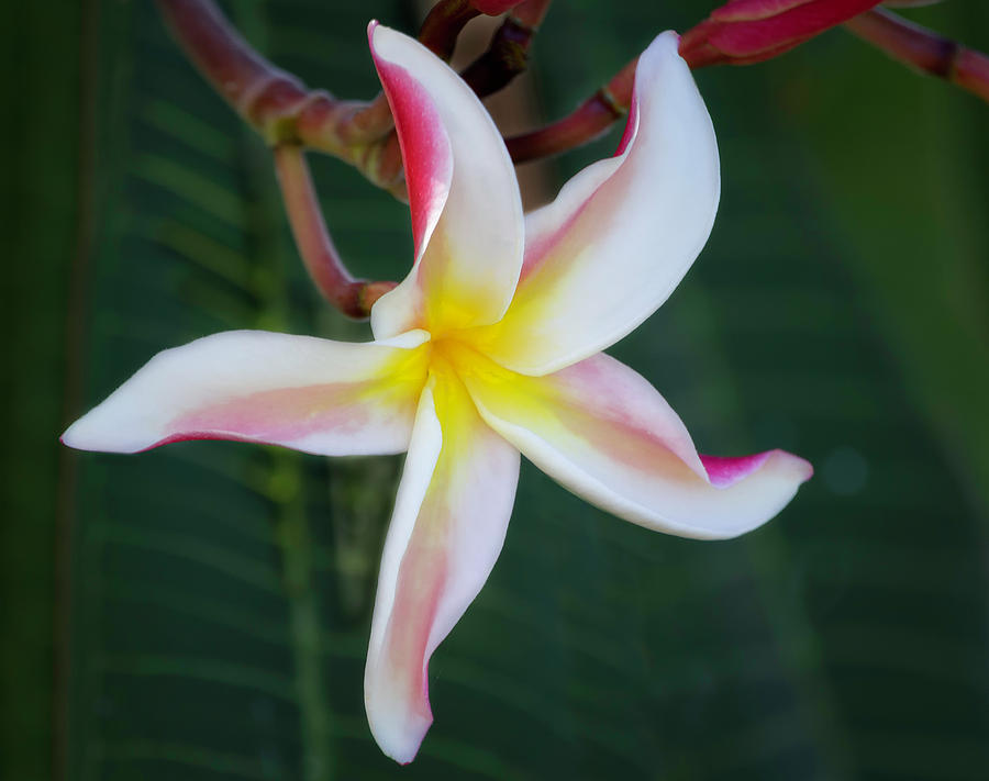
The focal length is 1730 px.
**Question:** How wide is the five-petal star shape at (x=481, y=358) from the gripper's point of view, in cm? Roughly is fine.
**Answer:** 7 centimeters

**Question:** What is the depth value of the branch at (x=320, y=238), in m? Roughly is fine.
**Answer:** 0.20 meters

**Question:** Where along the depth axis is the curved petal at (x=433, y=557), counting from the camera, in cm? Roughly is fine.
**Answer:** 18 centimeters

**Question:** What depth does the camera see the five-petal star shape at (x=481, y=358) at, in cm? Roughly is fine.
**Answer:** 20 centimeters

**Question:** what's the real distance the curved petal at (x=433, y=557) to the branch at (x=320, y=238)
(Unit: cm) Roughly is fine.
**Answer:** 4 centimeters

